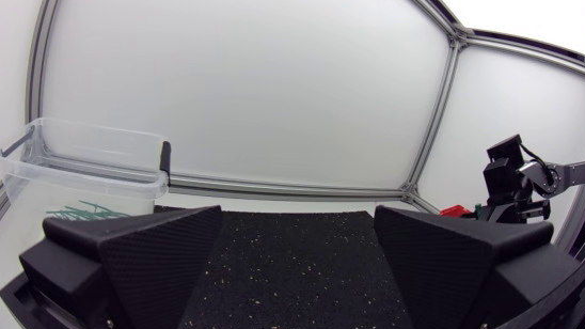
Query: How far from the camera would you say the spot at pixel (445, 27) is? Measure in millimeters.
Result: 729 millimeters.
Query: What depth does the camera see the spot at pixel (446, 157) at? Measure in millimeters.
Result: 857 millimeters.
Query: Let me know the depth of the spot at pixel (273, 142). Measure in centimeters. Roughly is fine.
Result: 66 centimeters.
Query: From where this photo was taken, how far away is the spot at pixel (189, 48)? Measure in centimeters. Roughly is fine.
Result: 47 centimeters.
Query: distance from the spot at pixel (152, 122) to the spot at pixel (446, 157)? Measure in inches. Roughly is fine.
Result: 41 inches.
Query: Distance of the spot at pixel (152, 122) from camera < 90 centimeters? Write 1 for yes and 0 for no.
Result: 1
